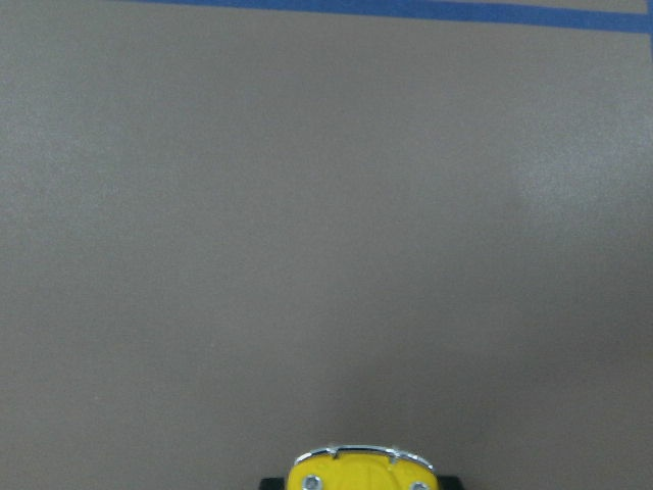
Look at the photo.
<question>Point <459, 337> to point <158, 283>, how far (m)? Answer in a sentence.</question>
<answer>Going straight from point <459, 337> to point <158, 283> covers 0.124 m.</answer>
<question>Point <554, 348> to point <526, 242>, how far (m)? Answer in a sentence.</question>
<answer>Going straight from point <554, 348> to point <526, 242> covers 0.044 m.</answer>
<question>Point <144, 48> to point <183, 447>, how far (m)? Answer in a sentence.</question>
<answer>Going straight from point <144, 48> to point <183, 447> covers 0.173 m.</answer>
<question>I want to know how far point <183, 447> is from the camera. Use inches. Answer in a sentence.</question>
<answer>From the lens, point <183, 447> is about 7.1 in away.</answer>
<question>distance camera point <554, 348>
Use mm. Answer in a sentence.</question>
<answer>The camera sees point <554, 348> at a depth of 191 mm.</answer>
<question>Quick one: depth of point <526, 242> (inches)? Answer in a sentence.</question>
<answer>Measured from the camera, point <526, 242> is 7.9 in away.</answer>
